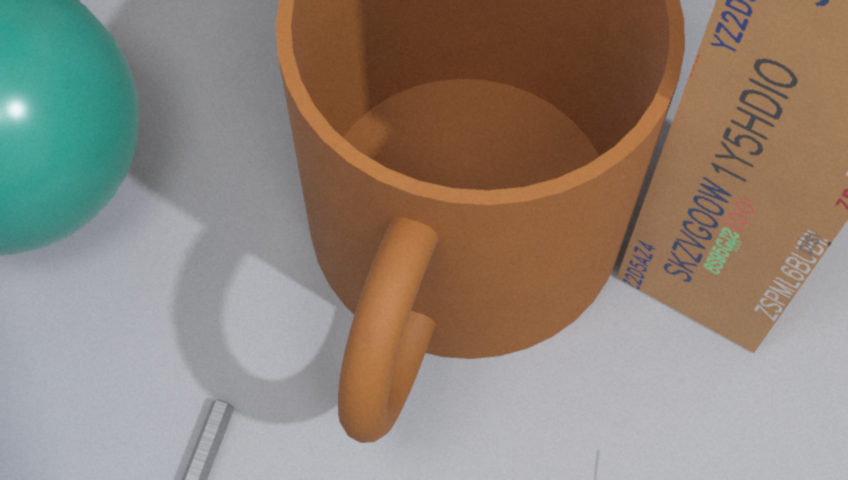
**Question:** How far back from the lens is the mug at 473,131? Reply in plain English.
**Answer:** The camera is 13.0 in from the mug at 473,131.

**Question:** Which is closer: the spot at 382,196, the spot at 739,377? Reply in plain English.
**Answer:** It looks like the spot at 382,196 is nearer.

**Question:** how far away is the spot at 166,278 from the camera in this shot
Reply in plain English.
**Answer:** The depth is 12.5 in.

**Question:** What's the depth to the spot at 273,91? Reply in plain English.
**Answer:** It's about 13.4 in away.

**Question:** Could you estimate how far the spot at 138,202 is from the camera? Reply in plain English.
**Answer:** 12.9 in or so.

**Question:** Find the distance between the spot at 577,102 and the camera. Reply in plain English.
**Answer:** I'd say 12.8 in.

**Question:** Where along the depth axis is the spot at 684,422, counting from the camera? Reply in plain English.
**Answer:** It's 11.9 in away.

